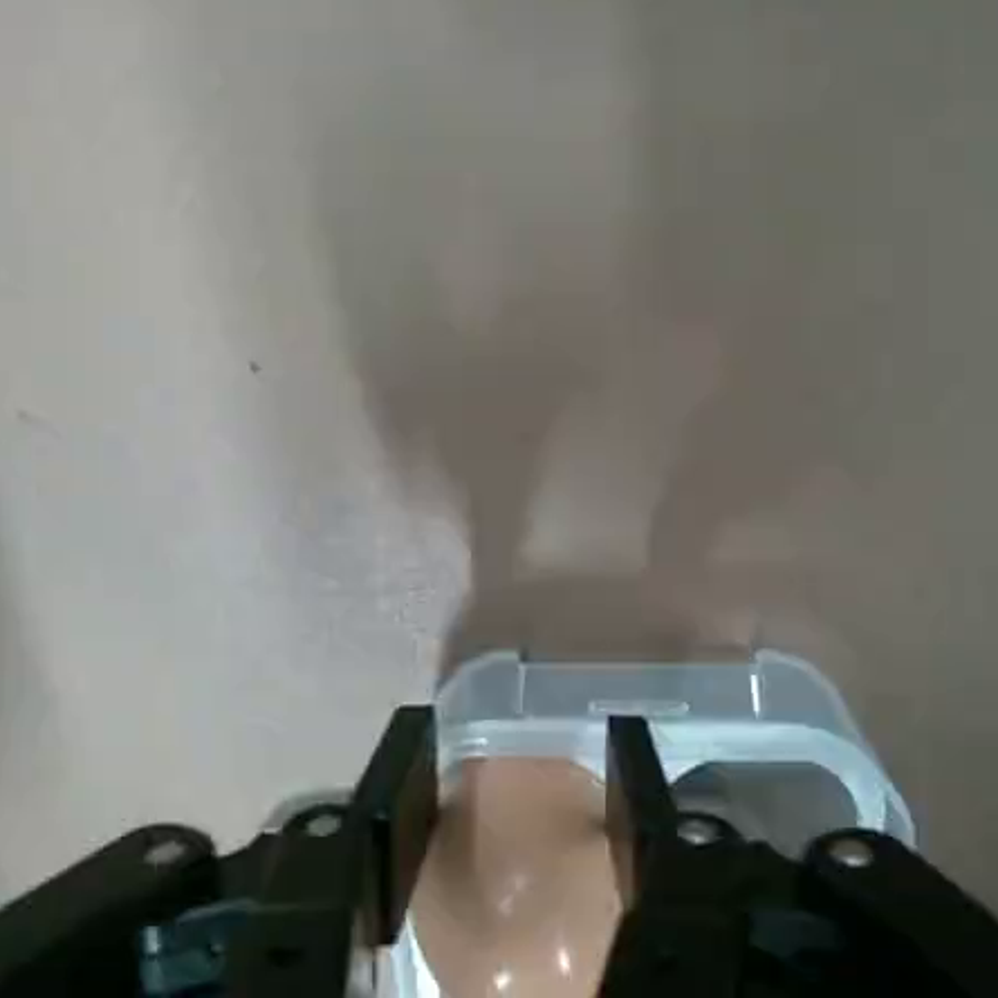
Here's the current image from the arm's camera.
1. Quick one: gripper-relative move to the brown egg, all three components? Round it.
0 centimeters to the left, 2 centimeters down and 2 centimeters back.
